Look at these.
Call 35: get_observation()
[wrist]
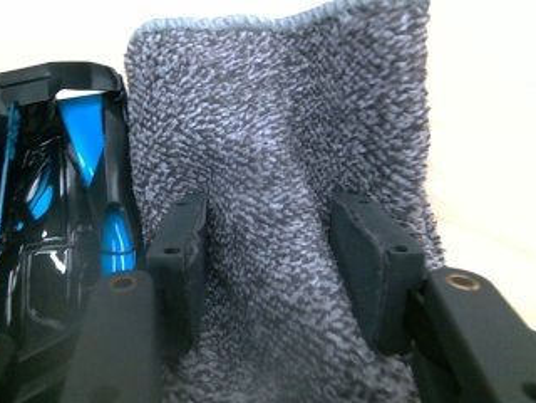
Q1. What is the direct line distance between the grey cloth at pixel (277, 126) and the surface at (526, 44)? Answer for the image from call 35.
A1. Approximately 123 millimeters.

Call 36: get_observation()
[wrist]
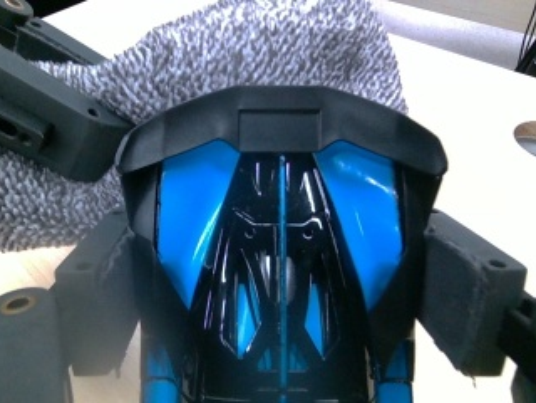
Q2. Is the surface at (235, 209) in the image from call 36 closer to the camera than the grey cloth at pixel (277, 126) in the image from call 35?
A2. Yep.

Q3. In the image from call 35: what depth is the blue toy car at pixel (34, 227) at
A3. Approximately 90 millimeters.

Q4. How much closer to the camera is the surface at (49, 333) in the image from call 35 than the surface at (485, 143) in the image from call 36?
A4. 219 millimeters.

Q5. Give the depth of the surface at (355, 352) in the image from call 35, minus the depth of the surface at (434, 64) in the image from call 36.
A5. -289 millimeters.

